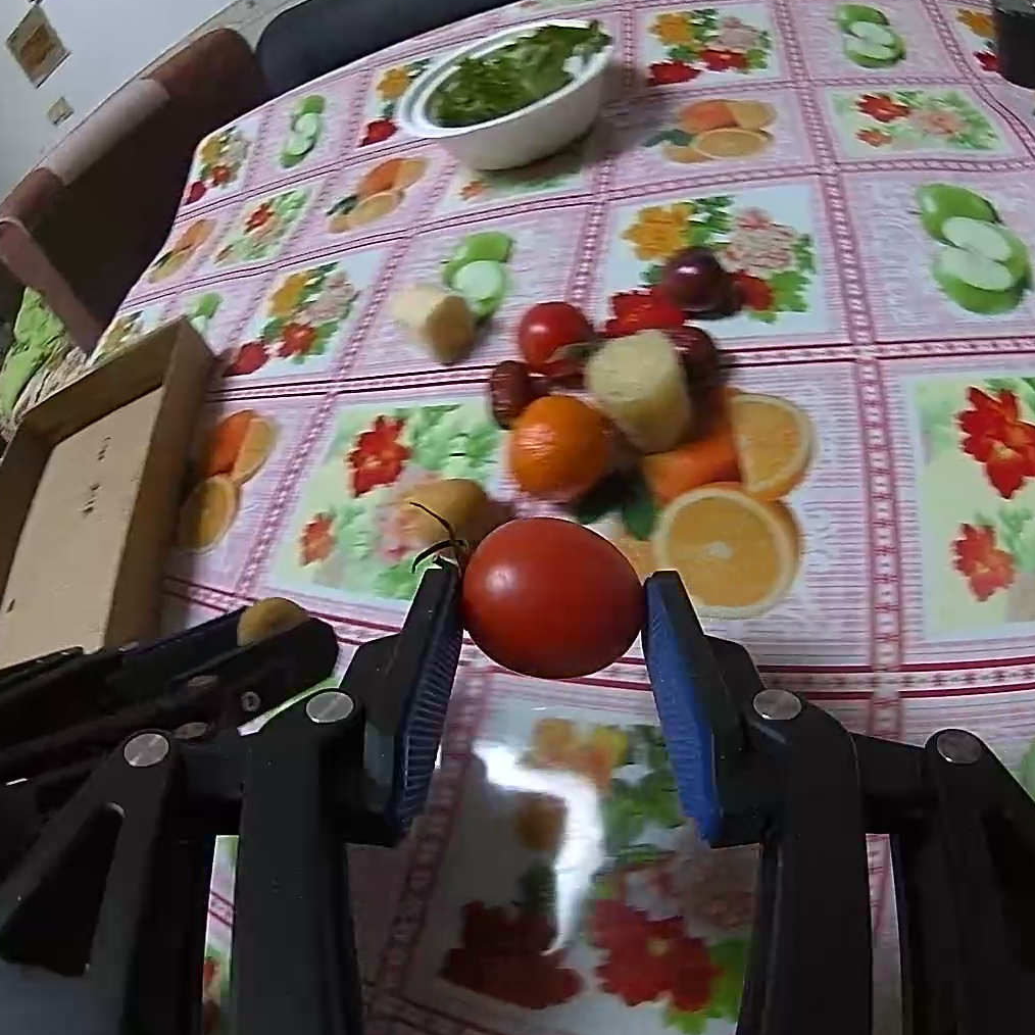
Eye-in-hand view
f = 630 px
To fit around the orange at column 556, row 444, the fingers should spread 33 mm.
From the image, the width of the tomato at column 550, row 596 is estimated at 33 mm.
